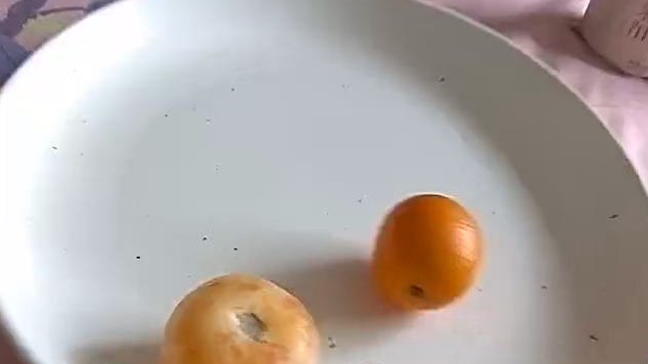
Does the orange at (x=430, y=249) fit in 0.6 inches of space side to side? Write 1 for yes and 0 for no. 0
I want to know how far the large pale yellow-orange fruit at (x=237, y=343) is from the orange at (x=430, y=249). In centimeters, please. 7.0 centimeters
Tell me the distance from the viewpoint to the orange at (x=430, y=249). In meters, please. 0.185 meters
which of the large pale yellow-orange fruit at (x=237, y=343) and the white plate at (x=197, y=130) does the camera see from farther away the white plate
